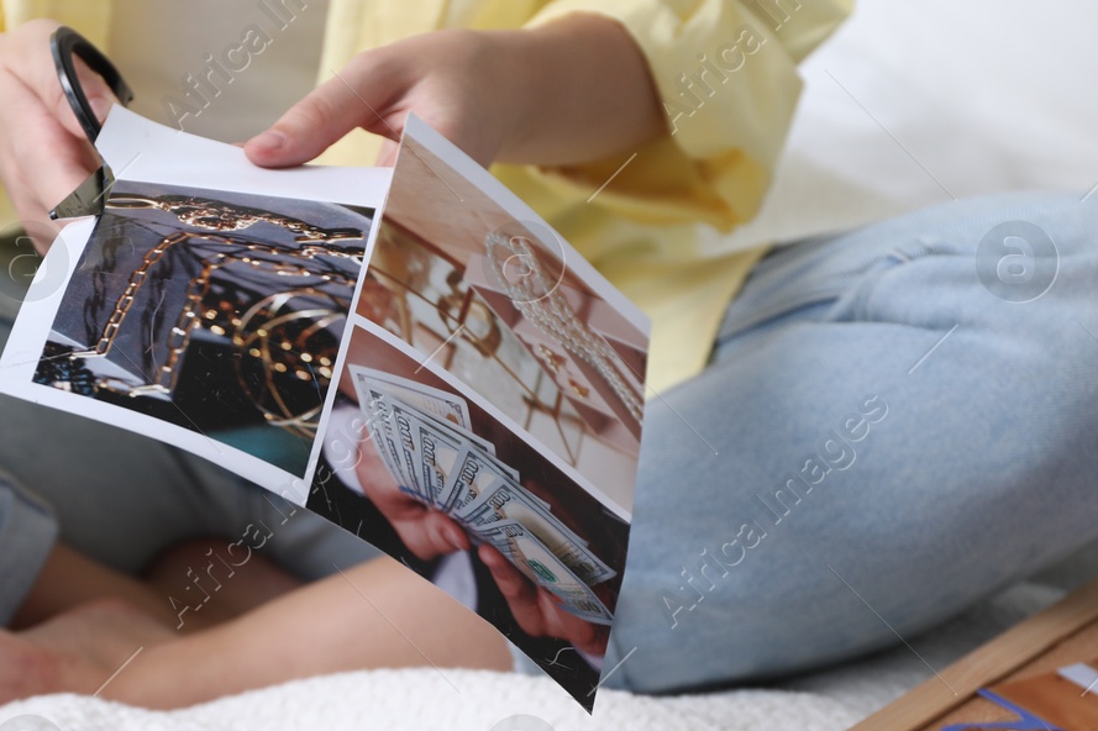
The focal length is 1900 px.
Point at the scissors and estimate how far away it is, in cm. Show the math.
Position in the image: (82, 110)
Edge pixels: (79, 32), (88, 215)
Size in pixels = √((88 − 79)² + (215 − 32)²) = 183 px
Real size ≈ 5.8 cm
Distance = focal length × real size / size in pixels = 1900 × 5.8 / 183 = 60.2 cm
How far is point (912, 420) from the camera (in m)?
0.697
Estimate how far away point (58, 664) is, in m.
0.738
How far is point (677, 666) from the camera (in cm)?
71.2
